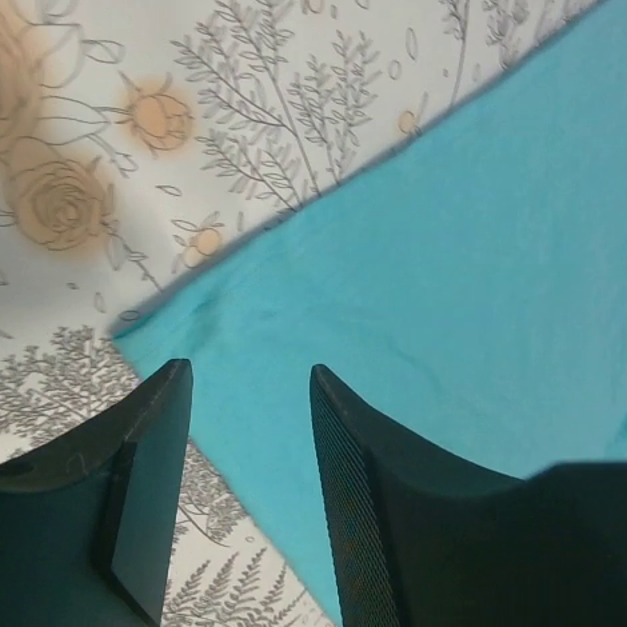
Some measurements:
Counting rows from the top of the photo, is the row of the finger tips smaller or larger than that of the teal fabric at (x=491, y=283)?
larger

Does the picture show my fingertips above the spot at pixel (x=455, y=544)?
yes

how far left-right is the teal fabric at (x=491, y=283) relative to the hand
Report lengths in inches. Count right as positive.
5.4

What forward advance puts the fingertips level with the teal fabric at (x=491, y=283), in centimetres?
12.0

